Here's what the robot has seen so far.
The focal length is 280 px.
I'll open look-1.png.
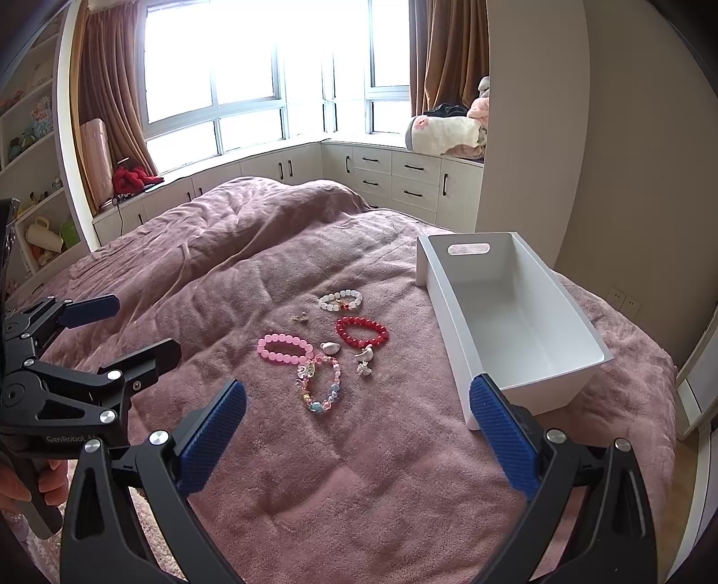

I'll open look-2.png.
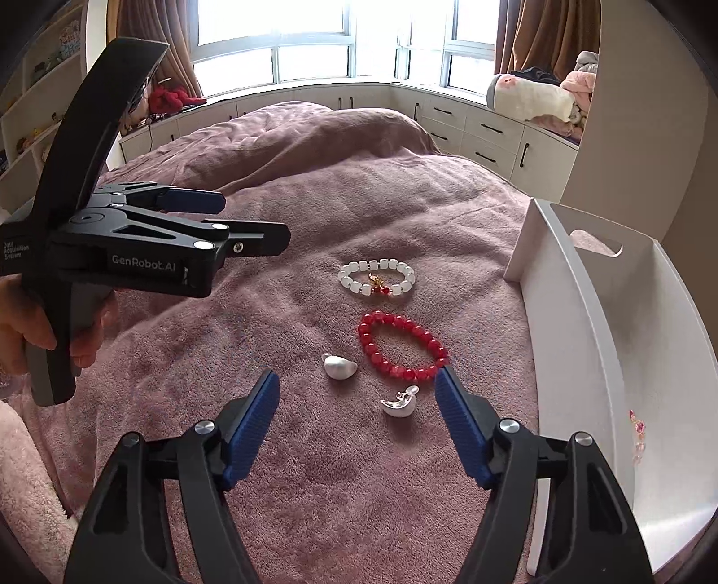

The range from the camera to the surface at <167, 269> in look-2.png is 8 cm.
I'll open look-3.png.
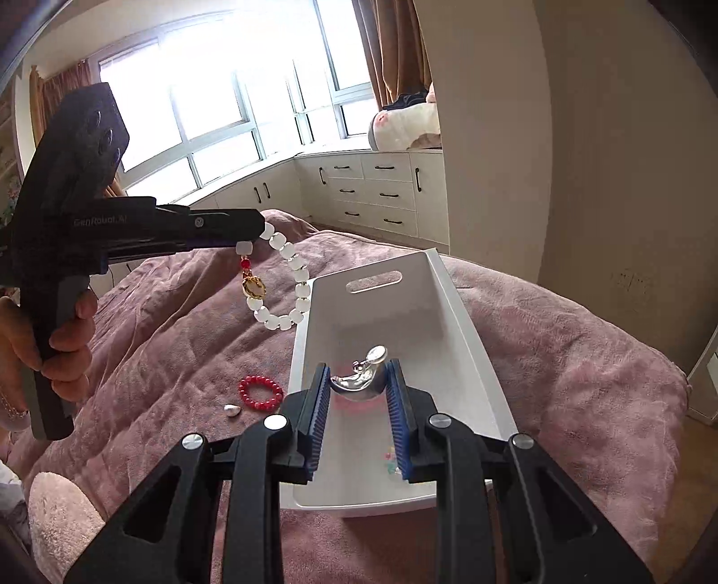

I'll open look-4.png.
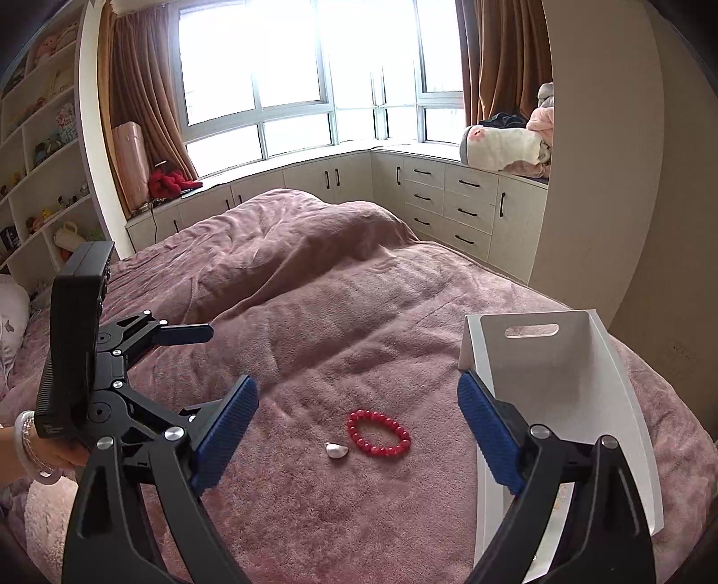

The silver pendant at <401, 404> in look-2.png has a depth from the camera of 18 cm.
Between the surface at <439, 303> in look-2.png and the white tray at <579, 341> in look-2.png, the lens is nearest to the white tray at <579, 341> in look-2.png.
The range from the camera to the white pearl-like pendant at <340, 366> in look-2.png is 20 cm.
